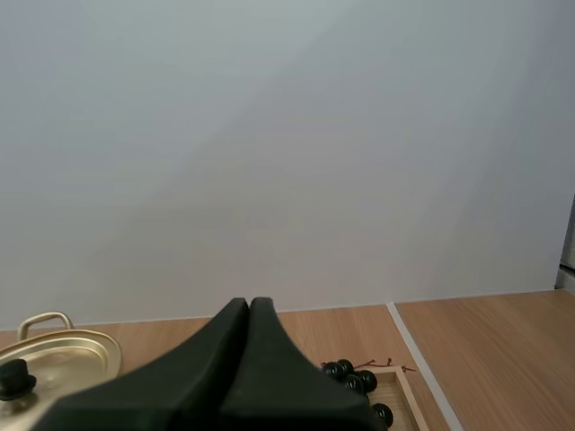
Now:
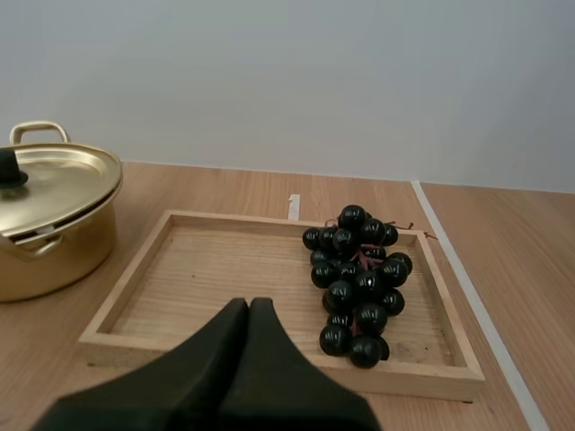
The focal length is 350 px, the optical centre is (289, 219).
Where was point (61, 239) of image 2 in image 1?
out of view
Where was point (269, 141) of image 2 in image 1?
[253, 287]
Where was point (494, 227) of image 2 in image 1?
[467, 343]
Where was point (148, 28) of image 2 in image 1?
[138, 213]
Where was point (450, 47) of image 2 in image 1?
[392, 194]
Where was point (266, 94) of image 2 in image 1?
[244, 250]
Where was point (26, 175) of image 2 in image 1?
[34, 378]
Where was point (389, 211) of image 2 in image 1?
[370, 341]
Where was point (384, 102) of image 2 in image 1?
[348, 243]
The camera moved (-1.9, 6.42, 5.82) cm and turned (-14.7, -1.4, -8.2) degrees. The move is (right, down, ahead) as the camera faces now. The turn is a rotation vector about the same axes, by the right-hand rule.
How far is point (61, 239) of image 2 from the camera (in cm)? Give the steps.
Match in image 1: out of view, so can't triangulate
Depth ≈ 25.6 cm
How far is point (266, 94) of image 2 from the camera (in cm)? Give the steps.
Match in image 1: (244, 250)
Lens distortion: small
With the camera's turn undone = (244, 250) rotated by (14.7, 1.4, 8.2) degrees = (255, 154)
Shift in y = 154 − 94 = 60 px
Pixels from centre = 154 − 219 = -65 px
Depth = (focal length × move down − pixels from centre × move ahead) ÷ shift = (350 × 6.42 − (-65) × 5.82) ÷ 60 = (2247 − (-378.3)) ÷ 60 = 2625.3 ÷ 60 = 43.8 cm
